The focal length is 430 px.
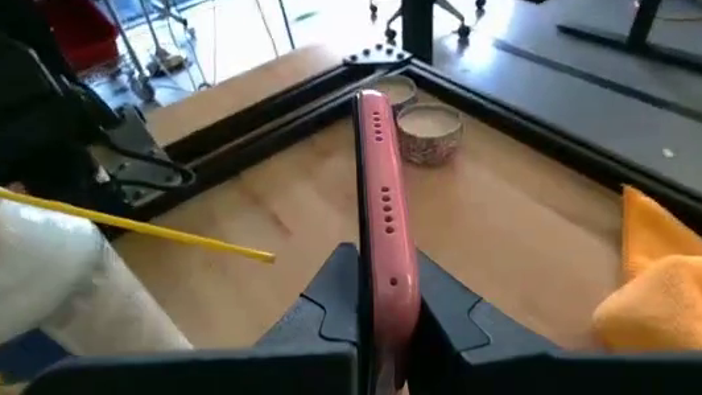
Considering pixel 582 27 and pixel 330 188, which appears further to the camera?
pixel 582 27

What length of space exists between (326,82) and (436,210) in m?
0.226

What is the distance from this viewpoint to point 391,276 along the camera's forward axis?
0.237ft

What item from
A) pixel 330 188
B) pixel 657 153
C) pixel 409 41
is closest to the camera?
pixel 330 188

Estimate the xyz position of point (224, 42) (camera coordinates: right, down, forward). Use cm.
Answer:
(-76.3, -93.4, 254.9)

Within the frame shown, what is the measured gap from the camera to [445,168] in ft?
1.318

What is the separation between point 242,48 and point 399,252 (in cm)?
265.5

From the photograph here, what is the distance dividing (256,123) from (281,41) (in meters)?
2.226

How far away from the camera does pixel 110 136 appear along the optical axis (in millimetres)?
437

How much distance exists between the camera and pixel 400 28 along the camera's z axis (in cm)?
242.5

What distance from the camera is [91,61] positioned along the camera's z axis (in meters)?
1.814

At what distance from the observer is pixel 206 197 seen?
407 mm

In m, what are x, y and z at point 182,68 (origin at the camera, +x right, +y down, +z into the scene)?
(-0.911, -0.700, 2.277)

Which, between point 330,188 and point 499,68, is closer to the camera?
point 330,188

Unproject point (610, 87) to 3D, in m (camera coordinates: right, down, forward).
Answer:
(1.111, -0.470, 1.822)

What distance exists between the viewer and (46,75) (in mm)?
289

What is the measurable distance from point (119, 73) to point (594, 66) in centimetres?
226.5

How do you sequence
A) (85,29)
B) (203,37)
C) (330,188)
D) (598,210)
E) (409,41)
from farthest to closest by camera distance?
(203,37) → (85,29) → (409,41) → (330,188) → (598,210)

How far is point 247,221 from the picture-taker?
0.380 metres

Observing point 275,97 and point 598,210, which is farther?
point 275,97

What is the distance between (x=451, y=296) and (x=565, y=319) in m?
0.250

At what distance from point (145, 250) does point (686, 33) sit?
2631 mm

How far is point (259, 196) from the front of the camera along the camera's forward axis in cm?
40.0
